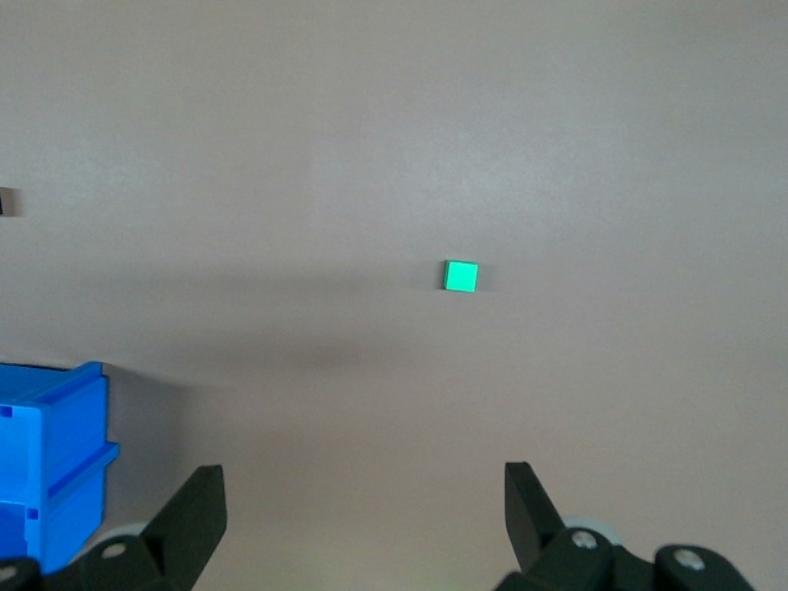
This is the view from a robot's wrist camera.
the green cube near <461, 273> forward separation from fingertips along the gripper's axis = 17 inches.
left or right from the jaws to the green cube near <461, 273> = Right.
